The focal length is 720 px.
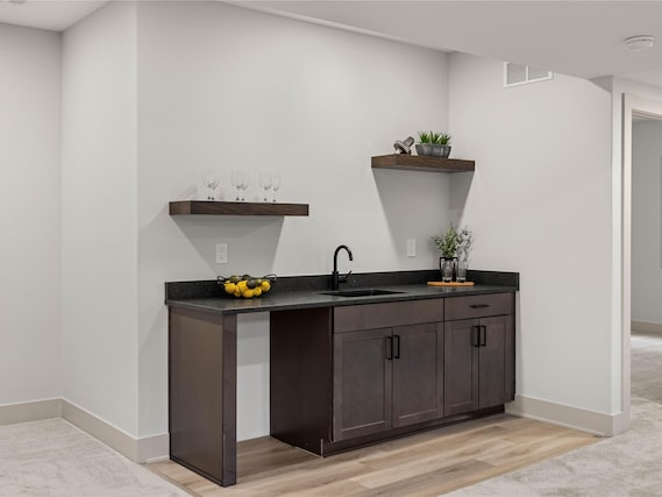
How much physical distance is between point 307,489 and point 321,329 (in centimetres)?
87

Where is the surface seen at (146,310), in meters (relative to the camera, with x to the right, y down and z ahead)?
(-1.01, 0.34, 3.91)

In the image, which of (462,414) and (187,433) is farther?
(462,414)

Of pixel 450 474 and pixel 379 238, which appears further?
pixel 379 238

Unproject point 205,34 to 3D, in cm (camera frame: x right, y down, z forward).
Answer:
(-72, -123, 410)

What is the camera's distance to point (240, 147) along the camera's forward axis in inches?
168

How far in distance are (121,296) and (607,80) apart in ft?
10.4

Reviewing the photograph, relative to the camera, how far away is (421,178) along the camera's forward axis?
521 centimetres

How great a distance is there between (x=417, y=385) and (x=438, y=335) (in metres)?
0.34

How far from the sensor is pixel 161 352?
3962 millimetres

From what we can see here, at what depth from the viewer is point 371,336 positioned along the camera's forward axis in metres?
4.10

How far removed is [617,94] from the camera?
14.7 feet

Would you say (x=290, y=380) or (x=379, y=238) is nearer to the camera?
(x=290, y=380)

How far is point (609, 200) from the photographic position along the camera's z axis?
14.6 ft

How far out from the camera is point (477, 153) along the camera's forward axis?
17.1 feet

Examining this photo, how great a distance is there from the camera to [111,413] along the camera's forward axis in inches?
164

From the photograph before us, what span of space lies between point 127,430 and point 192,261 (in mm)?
1004

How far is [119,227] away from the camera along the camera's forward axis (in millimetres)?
4051

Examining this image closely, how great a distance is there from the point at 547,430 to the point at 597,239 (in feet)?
4.11

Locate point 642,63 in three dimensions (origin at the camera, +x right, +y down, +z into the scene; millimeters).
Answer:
(1757, -1043, 4083)

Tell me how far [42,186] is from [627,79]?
384cm
